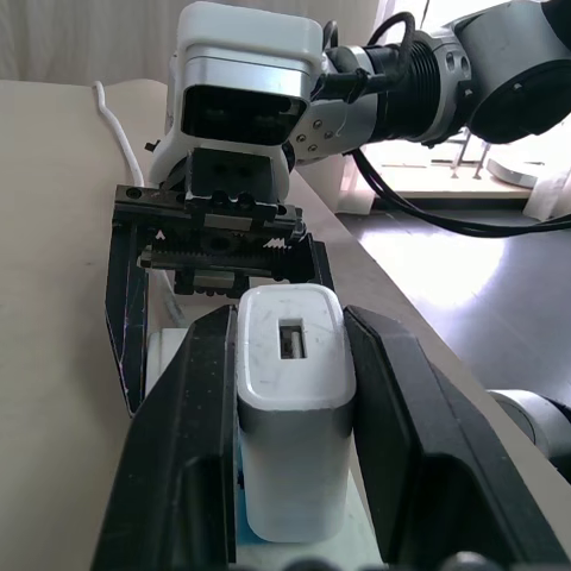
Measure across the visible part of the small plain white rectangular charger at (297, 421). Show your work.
Actual span: about 5.8 cm
Edges: (293, 285), (301, 543)
Span in the image = sqrt((301 - 293)^2 + (543 - 285)^2) = 258 px
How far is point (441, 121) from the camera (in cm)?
28.2
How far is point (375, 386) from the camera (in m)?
0.075
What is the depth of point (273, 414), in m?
0.081
